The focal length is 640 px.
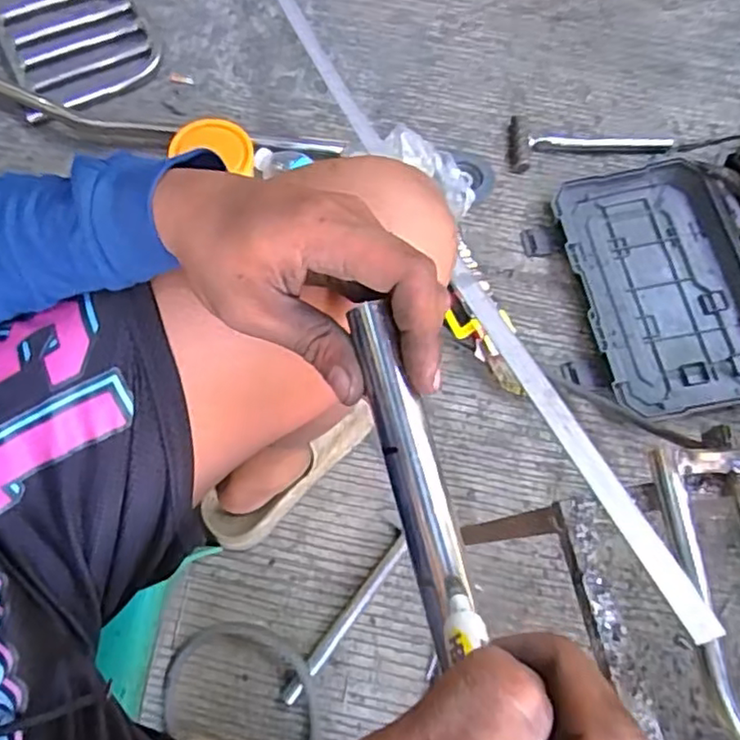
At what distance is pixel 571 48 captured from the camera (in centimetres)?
111.7

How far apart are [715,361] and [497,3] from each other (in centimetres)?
72.5

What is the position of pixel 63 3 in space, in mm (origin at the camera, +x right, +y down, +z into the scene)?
(-518, -614, 1020)

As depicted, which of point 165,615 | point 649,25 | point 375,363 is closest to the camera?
point 375,363

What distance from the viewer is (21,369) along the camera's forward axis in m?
0.336

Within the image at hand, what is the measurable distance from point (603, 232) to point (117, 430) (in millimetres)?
830

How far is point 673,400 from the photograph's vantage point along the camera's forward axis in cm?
88.0

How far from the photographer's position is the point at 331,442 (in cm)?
77.3

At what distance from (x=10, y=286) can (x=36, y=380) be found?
54mm

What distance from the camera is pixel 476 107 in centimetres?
105.6

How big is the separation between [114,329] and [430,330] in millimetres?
180

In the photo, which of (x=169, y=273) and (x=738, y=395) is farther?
(x=738, y=395)

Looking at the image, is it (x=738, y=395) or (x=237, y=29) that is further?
(x=237, y=29)

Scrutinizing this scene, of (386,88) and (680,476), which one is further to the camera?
(386,88)

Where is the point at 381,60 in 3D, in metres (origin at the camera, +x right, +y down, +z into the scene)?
(0.013, -0.522, 1.069)

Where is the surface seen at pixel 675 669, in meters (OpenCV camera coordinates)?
(0.350, 0.347, 0.786)

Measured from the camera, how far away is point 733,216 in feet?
3.054

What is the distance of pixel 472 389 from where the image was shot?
34.81 inches

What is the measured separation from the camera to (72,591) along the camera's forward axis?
0.374 metres

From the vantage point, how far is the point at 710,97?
1108 mm

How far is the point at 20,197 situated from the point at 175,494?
0.189 m

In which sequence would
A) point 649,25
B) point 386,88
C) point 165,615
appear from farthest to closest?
1. point 649,25
2. point 386,88
3. point 165,615

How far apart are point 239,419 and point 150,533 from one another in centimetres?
9.9
